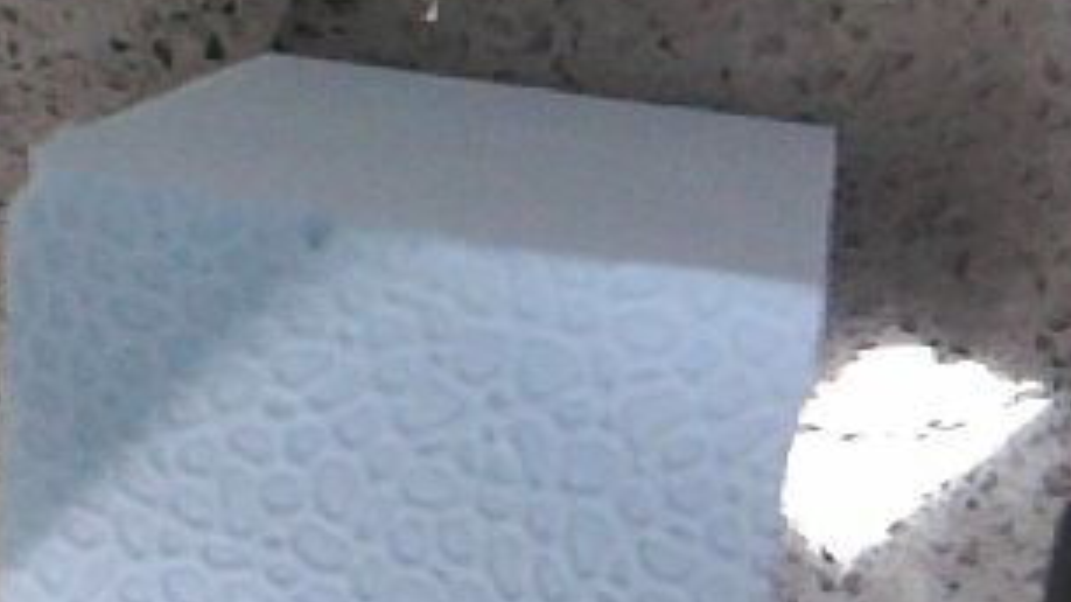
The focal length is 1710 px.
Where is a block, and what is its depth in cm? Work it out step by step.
Pixel: (404, 376)
Edges: (5, 460), (769, 583)
Size in pixels = √((769 − 5)² + (583 − 460)²) = 774 px
Real size ≈ 5.7 cm
Depth = focal length × real size / size in pixels = 1710 × 5.7 / 774 = 12.6 cm
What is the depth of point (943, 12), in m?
0.16
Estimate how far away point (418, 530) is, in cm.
12.4
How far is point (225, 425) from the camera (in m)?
0.12
